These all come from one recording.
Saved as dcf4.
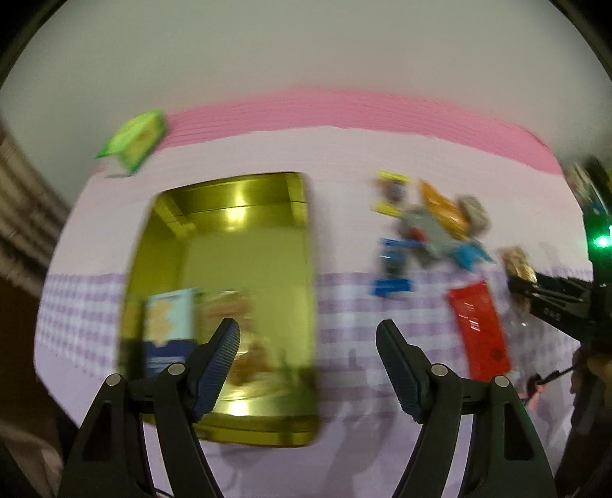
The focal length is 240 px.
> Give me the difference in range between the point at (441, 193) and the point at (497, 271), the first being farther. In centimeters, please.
5.3
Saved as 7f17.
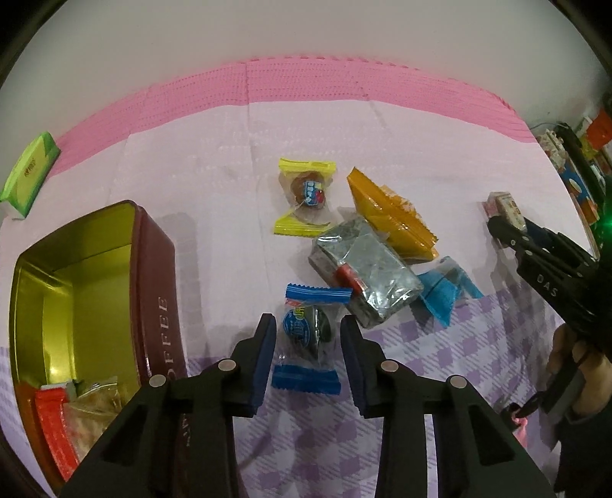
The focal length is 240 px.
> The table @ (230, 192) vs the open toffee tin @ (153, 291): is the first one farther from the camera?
yes
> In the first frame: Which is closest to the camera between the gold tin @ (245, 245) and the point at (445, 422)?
point at (445, 422)
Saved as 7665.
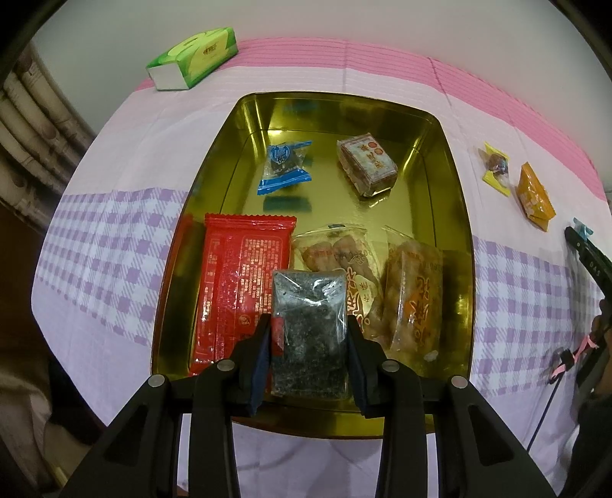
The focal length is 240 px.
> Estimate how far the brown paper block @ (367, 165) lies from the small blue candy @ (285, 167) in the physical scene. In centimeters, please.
6.4
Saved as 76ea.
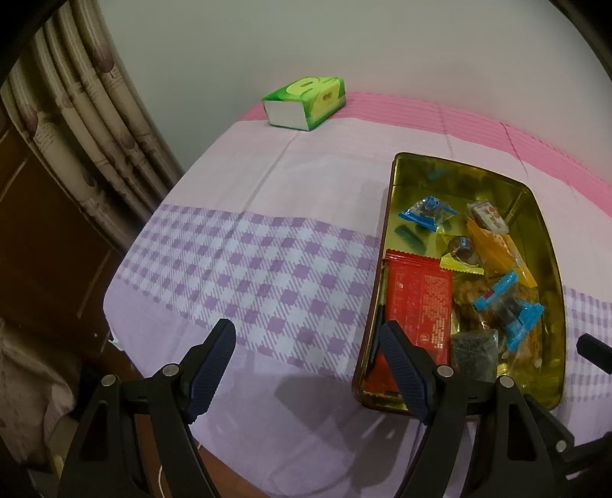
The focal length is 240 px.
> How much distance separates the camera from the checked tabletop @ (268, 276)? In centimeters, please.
22.1
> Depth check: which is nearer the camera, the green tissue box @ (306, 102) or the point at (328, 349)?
point at (328, 349)
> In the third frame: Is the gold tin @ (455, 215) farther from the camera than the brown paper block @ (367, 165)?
no
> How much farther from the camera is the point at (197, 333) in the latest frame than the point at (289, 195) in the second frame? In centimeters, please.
3.4
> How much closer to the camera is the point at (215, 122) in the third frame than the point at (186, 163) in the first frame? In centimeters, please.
9.4
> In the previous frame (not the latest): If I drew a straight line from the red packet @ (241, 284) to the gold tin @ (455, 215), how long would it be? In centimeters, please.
14.9
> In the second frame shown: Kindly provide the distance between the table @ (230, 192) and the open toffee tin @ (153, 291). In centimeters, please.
9.5
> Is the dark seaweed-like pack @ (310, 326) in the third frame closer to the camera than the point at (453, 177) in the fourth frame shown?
yes
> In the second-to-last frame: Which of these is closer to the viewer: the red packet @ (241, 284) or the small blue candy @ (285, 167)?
red packet
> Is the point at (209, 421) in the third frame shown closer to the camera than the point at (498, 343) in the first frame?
yes
